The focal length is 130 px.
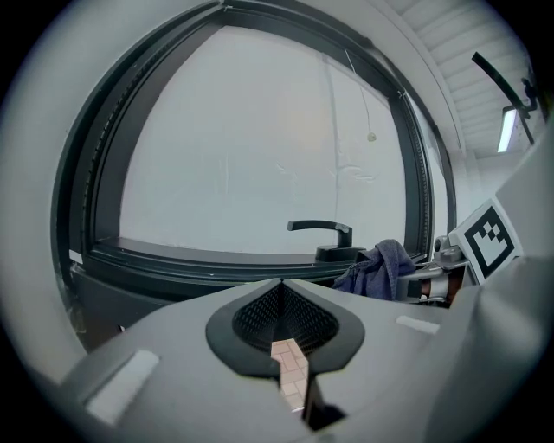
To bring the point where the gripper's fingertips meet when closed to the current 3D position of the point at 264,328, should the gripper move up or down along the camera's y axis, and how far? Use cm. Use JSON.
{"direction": "down", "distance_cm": 2.7}

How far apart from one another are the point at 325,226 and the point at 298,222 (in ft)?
0.155

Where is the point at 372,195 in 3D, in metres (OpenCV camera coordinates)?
(0.256, -0.061, 0.313)

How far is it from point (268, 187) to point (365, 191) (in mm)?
257

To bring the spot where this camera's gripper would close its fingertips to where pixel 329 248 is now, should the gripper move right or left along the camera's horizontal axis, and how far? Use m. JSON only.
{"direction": "right", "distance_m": 0.072}

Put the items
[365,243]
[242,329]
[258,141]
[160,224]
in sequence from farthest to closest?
[365,243] → [258,141] → [160,224] → [242,329]

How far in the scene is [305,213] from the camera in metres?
0.244

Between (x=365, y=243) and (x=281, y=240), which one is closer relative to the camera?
(x=281, y=240)

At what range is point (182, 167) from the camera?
0.176 meters

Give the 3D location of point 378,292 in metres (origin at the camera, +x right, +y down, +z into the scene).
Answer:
(0.100, 0.074, 0.103)

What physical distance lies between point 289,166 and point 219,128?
0.475 feet

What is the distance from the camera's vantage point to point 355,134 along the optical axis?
298mm

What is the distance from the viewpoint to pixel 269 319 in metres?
0.085

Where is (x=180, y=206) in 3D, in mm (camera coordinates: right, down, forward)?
(-154, -19, 177)

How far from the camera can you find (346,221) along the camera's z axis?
278mm

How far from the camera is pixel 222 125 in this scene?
194 millimetres

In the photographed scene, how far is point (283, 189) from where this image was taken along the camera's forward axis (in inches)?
9.04

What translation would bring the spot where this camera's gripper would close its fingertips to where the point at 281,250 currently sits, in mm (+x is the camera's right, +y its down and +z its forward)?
(-3, 5, 121)

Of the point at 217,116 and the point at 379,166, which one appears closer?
the point at 217,116

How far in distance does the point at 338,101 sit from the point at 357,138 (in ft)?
0.417

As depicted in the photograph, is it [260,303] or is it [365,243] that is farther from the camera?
[365,243]

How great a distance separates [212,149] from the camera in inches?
7.50

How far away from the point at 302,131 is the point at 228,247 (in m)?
0.266

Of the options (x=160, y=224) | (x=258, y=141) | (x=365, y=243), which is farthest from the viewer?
(x=365, y=243)

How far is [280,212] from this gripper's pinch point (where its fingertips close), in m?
0.135

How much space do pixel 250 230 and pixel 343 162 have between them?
10.15 inches

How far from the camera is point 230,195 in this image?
0.662 ft
